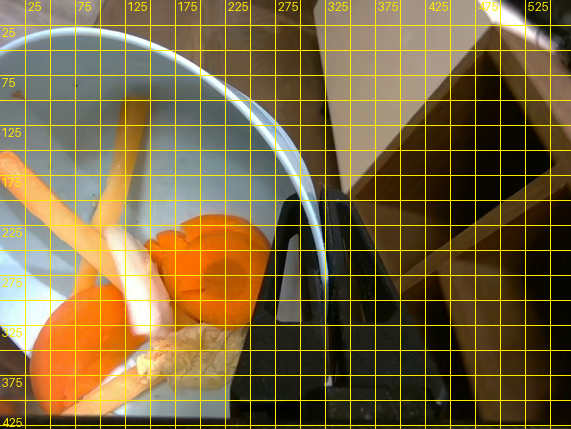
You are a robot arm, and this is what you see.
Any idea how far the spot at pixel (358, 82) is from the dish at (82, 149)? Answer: approx. 0.630 m
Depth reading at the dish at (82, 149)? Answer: approx. 0.152 m
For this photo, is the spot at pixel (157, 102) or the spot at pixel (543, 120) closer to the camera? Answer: the spot at pixel (157, 102)
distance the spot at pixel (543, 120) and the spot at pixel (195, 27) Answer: approx. 0.924 m
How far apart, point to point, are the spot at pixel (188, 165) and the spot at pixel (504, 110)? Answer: approx. 0.431 m
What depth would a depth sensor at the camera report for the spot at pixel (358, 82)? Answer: approx. 0.705 m
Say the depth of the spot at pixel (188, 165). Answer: approx. 0.163 m
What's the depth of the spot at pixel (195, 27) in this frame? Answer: approx. 1.014 m
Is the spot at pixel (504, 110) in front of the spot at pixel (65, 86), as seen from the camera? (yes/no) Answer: no
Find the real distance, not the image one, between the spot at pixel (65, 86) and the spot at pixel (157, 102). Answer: approx. 0.030 m
